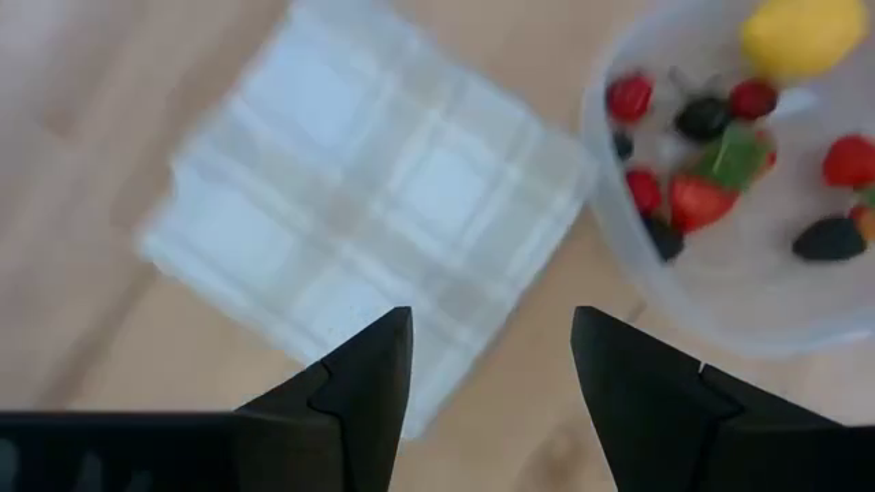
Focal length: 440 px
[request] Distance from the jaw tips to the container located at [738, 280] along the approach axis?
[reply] Something like 12.7 centimeters.
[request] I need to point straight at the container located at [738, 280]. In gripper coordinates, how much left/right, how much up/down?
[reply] The gripper should go 15.5 centimeters to the right and 4.4 centimeters down.
